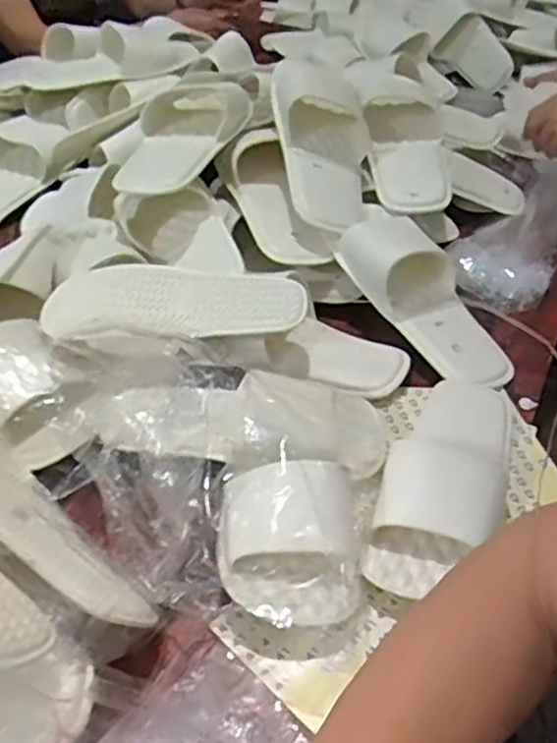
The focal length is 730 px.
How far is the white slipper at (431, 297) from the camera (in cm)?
74.3
